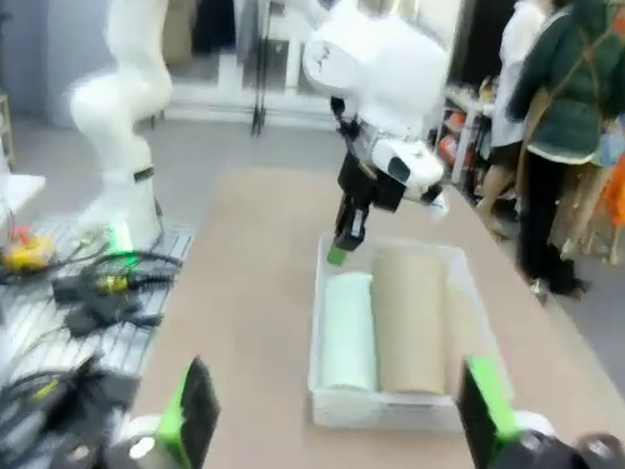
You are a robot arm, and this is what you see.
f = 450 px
Point (274, 28) and point (624, 135): which of them is farther from the lens?
=> Point (274, 28).
How far off is point (374, 8) from whoever took this picture?
=> About 11.6 ft.
Depth to point (506, 339), please.
=> About 2.0 ft.
Estimate depth: point (508, 221).
=> About 9.3 ft.
Tell me by how much point (63, 74) is farther from the camera than point (16, 298).
=> About 9.3 ft.
Find the real distance, not the image one, between point (274, 28) and point (624, 135).
=> About 9.5 ft.
